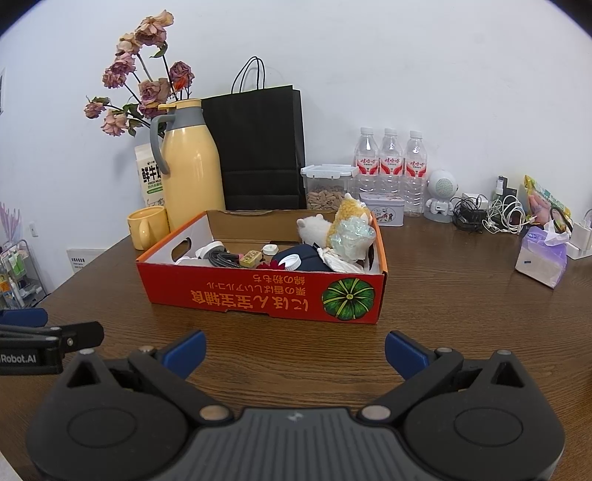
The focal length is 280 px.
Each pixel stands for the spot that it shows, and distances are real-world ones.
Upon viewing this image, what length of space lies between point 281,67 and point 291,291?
627 mm

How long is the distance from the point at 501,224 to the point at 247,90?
783mm

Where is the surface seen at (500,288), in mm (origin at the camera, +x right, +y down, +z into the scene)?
(335, 36, 363)

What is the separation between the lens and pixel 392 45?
0.512 m

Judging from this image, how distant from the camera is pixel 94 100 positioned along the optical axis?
1.693ft

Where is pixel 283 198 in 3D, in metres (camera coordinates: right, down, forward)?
(-0.032, -0.164, 0.653)

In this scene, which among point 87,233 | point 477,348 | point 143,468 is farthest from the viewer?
point 87,233

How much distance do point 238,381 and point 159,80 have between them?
2.159ft

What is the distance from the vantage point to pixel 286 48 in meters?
0.565

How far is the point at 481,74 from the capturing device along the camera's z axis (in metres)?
0.484

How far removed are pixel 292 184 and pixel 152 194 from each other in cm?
36.9

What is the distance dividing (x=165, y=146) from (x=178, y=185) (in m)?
0.092

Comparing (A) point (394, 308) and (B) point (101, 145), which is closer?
(A) point (394, 308)

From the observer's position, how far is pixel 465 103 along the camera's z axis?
543 mm

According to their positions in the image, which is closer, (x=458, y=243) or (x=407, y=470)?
(x=407, y=470)

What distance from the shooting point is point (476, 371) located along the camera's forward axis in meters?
0.073

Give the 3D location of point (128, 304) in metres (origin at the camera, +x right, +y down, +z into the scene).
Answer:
(-0.264, 0.060, 0.373)

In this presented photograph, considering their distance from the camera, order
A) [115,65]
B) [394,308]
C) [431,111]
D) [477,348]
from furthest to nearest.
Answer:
[431,111] > [115,65] > [394,308] > [477,348]

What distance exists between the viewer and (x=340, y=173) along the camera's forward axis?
0.570 meters

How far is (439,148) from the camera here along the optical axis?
0.623 m

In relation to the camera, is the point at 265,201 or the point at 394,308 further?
the point at 265,201

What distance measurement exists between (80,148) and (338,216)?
3.601 feet

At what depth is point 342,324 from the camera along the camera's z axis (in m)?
0.324
